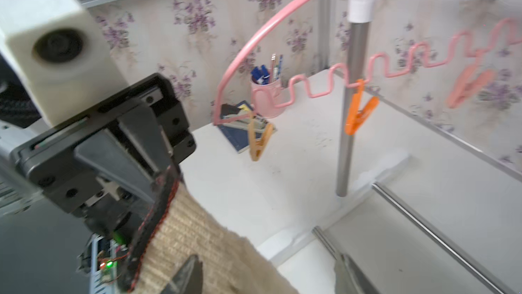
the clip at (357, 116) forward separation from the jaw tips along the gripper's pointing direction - 24.0 centimetres
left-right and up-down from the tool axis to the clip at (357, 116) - right by 12.5 centimetres, down by 4.0 centimetres
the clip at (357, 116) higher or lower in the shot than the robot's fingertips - higher
